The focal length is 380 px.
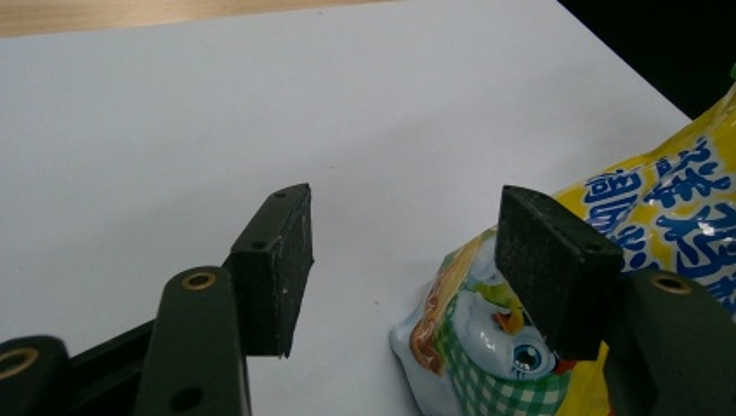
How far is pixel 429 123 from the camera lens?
0.318 m

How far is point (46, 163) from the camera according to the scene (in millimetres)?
199

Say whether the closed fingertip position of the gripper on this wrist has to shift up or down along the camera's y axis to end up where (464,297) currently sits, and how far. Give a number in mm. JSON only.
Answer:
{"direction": "down", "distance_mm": 32}

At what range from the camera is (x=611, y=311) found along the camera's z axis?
0.072 meters

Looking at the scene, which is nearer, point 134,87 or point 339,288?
point 339,288

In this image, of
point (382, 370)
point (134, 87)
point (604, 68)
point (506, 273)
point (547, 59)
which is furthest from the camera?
point (604, 68)

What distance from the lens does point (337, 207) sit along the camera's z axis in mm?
244

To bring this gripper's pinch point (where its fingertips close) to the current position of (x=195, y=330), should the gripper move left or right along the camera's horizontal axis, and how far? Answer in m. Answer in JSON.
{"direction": "left", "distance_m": 0.037}

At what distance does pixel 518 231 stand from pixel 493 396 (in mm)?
80

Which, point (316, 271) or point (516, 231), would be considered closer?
point (516, 231)

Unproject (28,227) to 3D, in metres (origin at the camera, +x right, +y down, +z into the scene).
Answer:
(-0.163, 0.010, 0.180)

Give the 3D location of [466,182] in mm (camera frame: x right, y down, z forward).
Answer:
(79, -19, 296)

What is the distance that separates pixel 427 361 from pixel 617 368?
0.115 m

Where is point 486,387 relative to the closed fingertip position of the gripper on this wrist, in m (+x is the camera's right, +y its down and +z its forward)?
(0.035, 0.062, 0.030)

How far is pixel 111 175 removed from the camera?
0.206 m

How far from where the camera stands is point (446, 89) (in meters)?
0.354

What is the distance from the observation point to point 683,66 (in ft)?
2.294

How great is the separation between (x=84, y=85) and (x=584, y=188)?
0.282 meters

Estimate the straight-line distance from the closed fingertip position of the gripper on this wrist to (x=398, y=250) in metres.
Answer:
0.132

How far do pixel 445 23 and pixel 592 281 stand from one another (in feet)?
1.352

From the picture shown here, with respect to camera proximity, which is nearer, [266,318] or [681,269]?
[266,318]

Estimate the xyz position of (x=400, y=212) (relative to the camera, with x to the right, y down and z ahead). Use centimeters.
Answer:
(2.3, 0.3, 25.9)

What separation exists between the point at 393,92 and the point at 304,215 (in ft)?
0.820

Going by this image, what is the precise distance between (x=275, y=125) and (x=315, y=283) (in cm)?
11.8

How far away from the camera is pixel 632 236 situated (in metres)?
0.120

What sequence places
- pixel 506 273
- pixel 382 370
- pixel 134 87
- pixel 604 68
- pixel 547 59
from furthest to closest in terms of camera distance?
pixel 604 68 > pixel 547 59 > pixel 134 87 > pixel 382 370 > pixel 506 273

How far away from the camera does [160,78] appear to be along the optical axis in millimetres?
252
